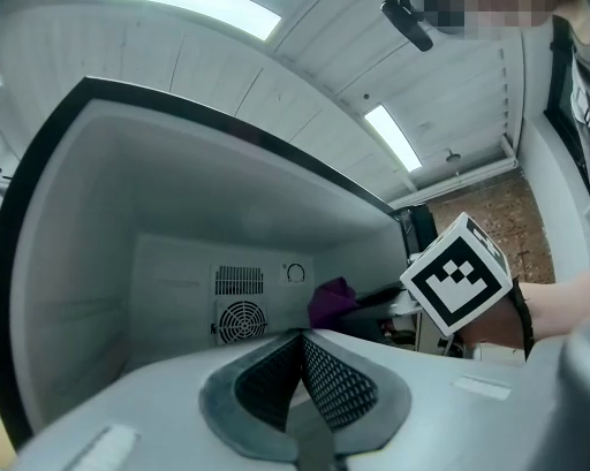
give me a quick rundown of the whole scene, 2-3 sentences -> A gripper with dark textured fingers points into an open white compartment with a dark rim, which has a round vent grille on its back wall and a purple item inside. To the right, a cube with black and white square markers sits by someone's arm. Above are a white panelled ceiling with lit rectangular lights and part of a brick wall.
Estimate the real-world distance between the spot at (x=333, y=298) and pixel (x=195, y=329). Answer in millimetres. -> 212 millimeters
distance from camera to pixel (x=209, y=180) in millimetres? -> 129 millimeters
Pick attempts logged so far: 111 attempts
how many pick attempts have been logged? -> 111 attempts
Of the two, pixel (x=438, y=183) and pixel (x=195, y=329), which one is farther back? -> pixel (x=438, y=183)
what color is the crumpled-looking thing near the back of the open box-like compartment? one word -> Purple
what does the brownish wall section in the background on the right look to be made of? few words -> Looks like brick
